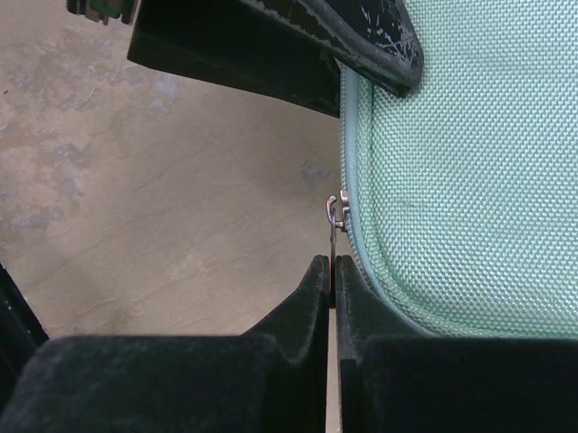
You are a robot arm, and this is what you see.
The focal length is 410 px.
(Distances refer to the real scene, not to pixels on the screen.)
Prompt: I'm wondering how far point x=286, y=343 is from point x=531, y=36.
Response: approx. 0.118 m

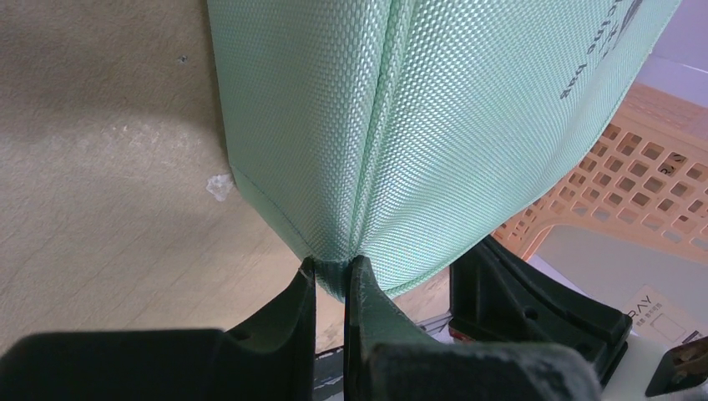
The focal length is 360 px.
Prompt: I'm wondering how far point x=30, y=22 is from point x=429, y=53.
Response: approx. 0.115 m

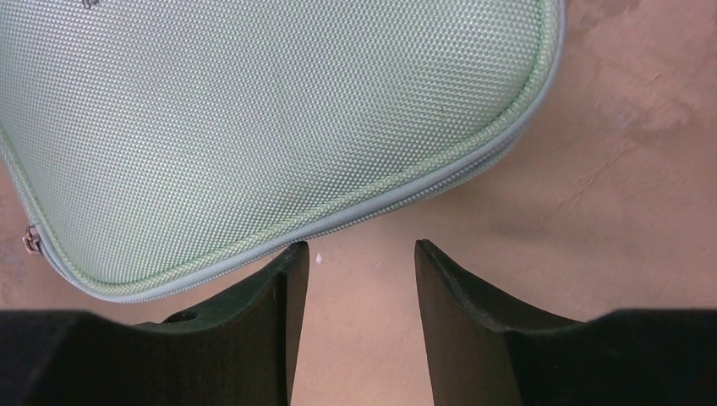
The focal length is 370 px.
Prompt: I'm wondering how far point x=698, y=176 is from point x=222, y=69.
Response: approx. 0.229 m

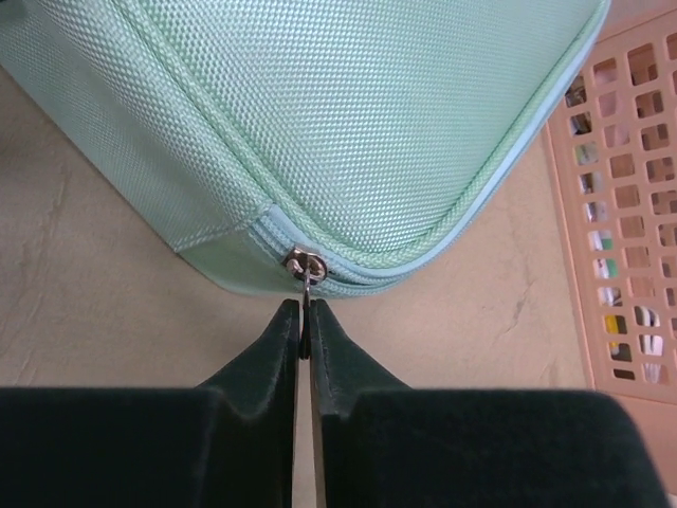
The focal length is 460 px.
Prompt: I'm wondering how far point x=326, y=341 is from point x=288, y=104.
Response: approx. 0.062 m

